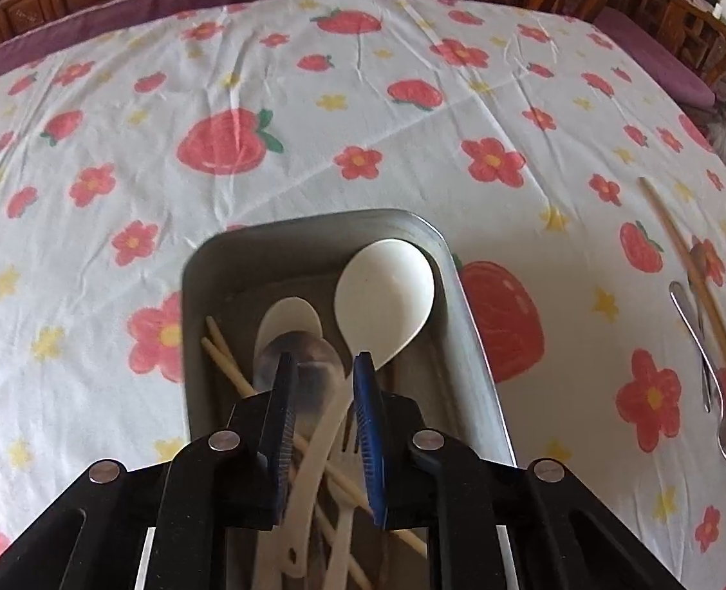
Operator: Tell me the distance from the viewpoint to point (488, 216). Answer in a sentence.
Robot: Point (488, 216) appears at a camera distance of 26.0 centimeters.
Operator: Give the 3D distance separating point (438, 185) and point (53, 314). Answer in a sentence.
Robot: The distance separating point (438, 185) and point (53, 314) is roughly 27.7 centimeters.
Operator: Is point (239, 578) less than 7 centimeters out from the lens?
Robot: No.
